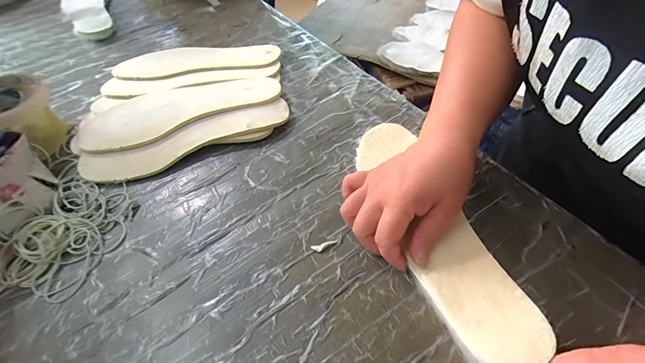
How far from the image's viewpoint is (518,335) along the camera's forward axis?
0.24m

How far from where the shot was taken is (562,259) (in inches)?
11.71

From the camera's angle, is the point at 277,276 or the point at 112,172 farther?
the point at 112,172

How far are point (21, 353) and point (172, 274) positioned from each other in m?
0.13

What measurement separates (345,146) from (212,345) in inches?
9.94

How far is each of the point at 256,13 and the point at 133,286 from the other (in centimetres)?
51.8

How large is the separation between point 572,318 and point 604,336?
23mm

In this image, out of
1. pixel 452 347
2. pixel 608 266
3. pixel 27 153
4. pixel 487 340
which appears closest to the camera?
pixel 487 340

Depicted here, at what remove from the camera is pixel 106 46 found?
56.2cm

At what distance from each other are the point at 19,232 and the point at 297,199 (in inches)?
11.08

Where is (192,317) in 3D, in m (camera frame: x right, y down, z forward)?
(-0.117, 0.123, 0.295)

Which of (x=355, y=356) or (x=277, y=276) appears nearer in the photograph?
(x=355, y=356)

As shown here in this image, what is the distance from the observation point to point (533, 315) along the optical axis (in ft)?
0.81

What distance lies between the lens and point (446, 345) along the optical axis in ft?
0.88

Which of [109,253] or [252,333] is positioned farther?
[109,253]

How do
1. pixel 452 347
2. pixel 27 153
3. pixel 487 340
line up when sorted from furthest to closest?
pixel 27 153 → pixel 452 347 → pixel 487 340

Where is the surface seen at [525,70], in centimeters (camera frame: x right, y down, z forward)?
(18.0, -9.9, 29.2)

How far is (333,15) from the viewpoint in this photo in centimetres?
94.5

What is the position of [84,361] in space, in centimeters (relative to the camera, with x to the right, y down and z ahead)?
(-20.2, 15.3, 27.9)

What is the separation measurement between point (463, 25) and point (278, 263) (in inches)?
12.44

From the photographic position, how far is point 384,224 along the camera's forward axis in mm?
273

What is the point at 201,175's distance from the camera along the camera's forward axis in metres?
0.39

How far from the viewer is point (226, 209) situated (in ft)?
1.19
